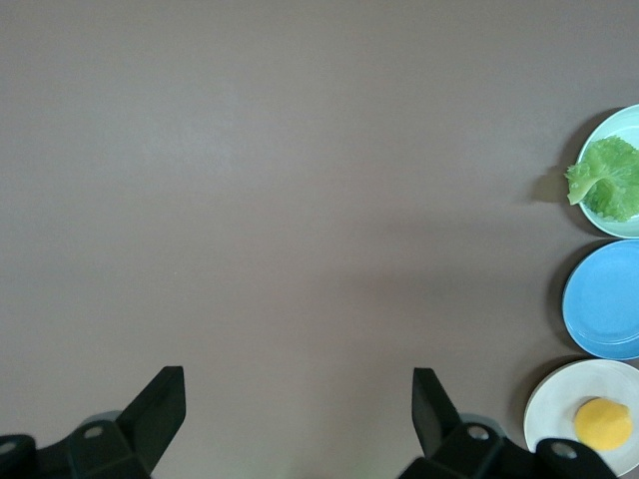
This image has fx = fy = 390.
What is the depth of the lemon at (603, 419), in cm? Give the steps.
Real span ~ 8.2 cm
Edges: (603, 398), (603, 451)
Span in the image = 451 - 398 = 53 px
Depth = focal length * real span / span in the image = 390 * 8.2 / 53 = 60.3 cm
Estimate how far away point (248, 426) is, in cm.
67.1
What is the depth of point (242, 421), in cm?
67.0
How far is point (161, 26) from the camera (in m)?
0.56
